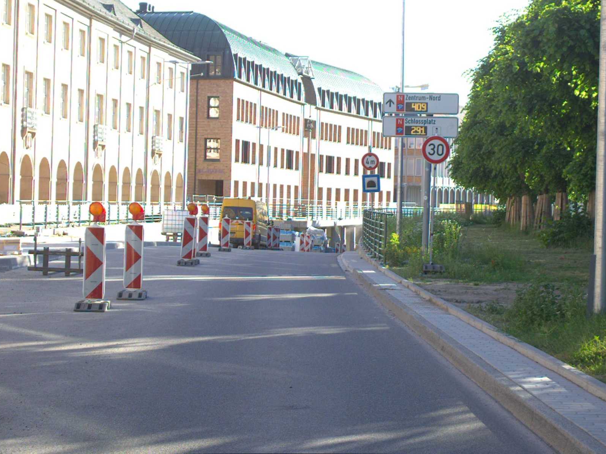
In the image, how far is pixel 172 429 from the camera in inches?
352

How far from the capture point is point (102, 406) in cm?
989

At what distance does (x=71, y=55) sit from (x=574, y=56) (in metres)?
44.5

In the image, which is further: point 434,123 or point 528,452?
point 434,123

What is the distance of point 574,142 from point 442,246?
12508 millimetres

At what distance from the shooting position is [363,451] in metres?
8.29

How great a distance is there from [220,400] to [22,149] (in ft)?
191

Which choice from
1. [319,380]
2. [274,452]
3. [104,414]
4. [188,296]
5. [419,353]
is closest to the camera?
[274,452]

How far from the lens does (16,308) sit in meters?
18.3

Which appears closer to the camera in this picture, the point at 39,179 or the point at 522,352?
the point at 522,352

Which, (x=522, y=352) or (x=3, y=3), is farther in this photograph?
(x=3, y=3)

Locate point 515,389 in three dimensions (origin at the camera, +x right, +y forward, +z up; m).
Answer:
(1.65, 10.12, -1.25)

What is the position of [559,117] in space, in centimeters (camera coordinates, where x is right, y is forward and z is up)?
(839, 4267, 356)

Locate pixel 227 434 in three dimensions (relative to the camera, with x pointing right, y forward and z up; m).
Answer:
(-0.51, 8.78, -1.40)

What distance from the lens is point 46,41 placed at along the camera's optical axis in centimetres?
6976

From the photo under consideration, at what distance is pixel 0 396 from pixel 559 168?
1568 inches

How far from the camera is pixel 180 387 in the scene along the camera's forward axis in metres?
11.0

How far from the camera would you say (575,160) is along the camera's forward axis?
4760 centimetres

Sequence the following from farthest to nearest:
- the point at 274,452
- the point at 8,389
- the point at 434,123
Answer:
the point at 434,123
the point at 8,389
the point at 274,452

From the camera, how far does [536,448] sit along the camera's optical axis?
27.5 ft

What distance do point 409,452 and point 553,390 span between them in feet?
7.32

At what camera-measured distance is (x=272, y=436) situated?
8688mm

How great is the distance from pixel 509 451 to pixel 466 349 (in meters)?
4.54
